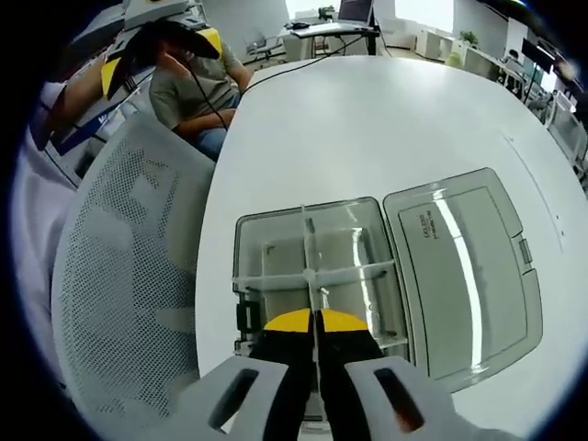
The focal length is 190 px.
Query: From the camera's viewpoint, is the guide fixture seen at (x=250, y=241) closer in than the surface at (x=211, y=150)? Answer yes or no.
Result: yes
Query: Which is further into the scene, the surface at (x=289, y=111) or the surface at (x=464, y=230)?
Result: the surface at (x=289, y=111)
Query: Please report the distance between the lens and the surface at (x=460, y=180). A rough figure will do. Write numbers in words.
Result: thirteen centimetres
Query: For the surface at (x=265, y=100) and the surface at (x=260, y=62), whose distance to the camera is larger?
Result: the surface at (x=260, y=62)
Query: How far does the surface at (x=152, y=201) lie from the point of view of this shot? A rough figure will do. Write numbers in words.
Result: nineteen centimetres
